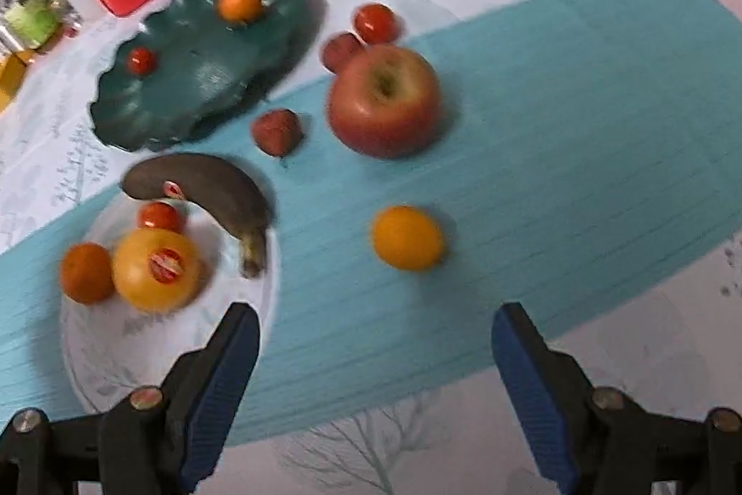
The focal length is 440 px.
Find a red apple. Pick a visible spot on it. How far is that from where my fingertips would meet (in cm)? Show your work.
Where the fingertips would meet: pixel (379, 315), depth: about 12.9 cm
Red apple: pixel (385, 101), depth: about 22.4 cm
Forward = object depth - fingertip depth = 22.4 - 12.9 = 9.5 cm
Right of the fingertips: about 0.4 cm
Down from the fingertips: about -8.5 cm
Distance = sqrt(forward^2 + right^2 + down^2) = sqrt(9.5^2 + 0.4^2 + (-8.5)^2) = 12.8 cm
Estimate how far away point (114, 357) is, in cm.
24.7
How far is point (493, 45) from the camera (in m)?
0.290
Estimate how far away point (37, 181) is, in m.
0.383
